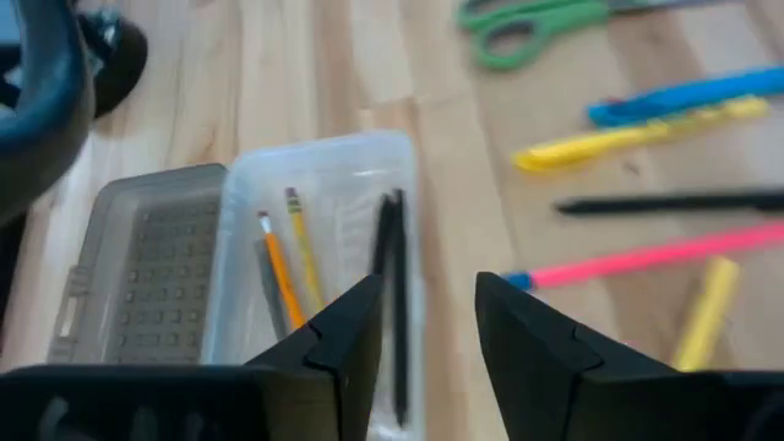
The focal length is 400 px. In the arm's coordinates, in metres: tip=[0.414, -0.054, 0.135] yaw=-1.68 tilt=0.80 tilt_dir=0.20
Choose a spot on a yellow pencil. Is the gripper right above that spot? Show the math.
Yellow pencil: pixel (703, 325)
Going straight down, the gripper lands at: (481, 345)
Error right in the image: about 0.110 m
Error up in the image: about 0.005 m
Image right, in the arm's axes = (cos(yaw), sin(yaw)) = (cos(-1.68), sin(-1.68)) = (-0.109, -0.994)
Image up, in the arm's axes = (-sin(yaw), cos(yaw)) = (0.994, -0.109)
Move = error right * image right + error up * image up = 0.110 * (-0.109, -0.994) + 0.005 * (0.994, -0.109) = (-0.007, -0.110) m
Goal = tip + move = (0.414, -0.054) + (-0.007, -0.110) = (0.407, -0.164) m
Distance to move = sqrt((-0.007)^2 + (-0.110)^2) = 0.110 m
Lined up (within 0.02 m)? 0.110 >= 0.02, so no
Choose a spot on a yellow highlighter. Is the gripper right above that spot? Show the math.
Yellow highlighter: pixel (551, 154)
Going straight down, the gripper lands at: (481, 345)
Error right in the image: about 0.053 m
Error up in the image: about 0.108 m
Image right, in the arm's axes = (cos(yaw), sin(yaw)) = (cos(-1.68), sin(-1.68)) = (-0.109, -0.994)
Image up, in the arm's axes = (-sin(yaw), cos(yaw)) = (0.994, -0.109)
Move = error right * image right + error up * image up = 0.053 * (-0.109, -0.994) + 0.108 * (0.994, -0.109) = (0.102, -0.064) m
Goal = tip + move = (0.414, -0.054) + (0.102, -0.064) = (0.516, -0.118) m
Distance to move = sqrt(0.102^2 + (-0.064)^2) = 0.120 m
Lined up (within 0.02 m)? 0.120 >= 0.02, so no
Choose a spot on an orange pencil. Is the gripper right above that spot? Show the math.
Orange pencil: pixel (273, 245)
Going straight down, the gripper lands at: (481, 345)
Error right in the image: about -0.136 m
Error up in the image: about 0.070 m
Image right, in the arm's axes = (cos(yaw), sin(yaw)) = (cos(-1.68), sin(-1.68)) = (-0.109, -0.994)
Image up, in the arm's axes = (-sin(yaw), cos(yaw)) = (0.994, -0.109)
Move = error right * image right + error up * image up = -0.136 * (-0.109, -0.994) + 0.070 * (0.994, -0.109) = (0.084, 0.128) m
Goal = tip + move = (0.414, -0.054) + (0.084, 0.128) = (0.498, 0.074) m
Distance to move = sqrt(0.084^2 + 0.128^2) = 0.153 m
Lined up (within 0.02 m)? 0.153 >= 0.02, so no
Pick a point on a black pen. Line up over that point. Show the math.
Black pen: pixel (733, 200)
Going straight down, the gripper lands at: (481, 345)
Error right in the image: about 0.138 m
Error up in the image: about 0.068 m
Image right, in the arm's axes = (cos(yaw), sin(yaw)) = (cos(-1.68), sin(-1.68)) = (-0.109, -0.994)
Image up, in the arm's axes = (-sin(yaw), cos(yaw)) = (0.994, -0.109)
Move = error right * image right + error up * image up = 0.138 * (-0.109, -0.994) + 0.068 * (0.994, -0.109) = (0.053, -0.145) m
Goal = tip + move = (0.414, -0.054) + (0.053, -0.145) = (0.467, -0.199) m
Distance to move = sqrt(0.053^2 + (-0.145)^2) = 0.154 m
Lined up already (within 0.02 m)? 0.154 >= 0.02, so no
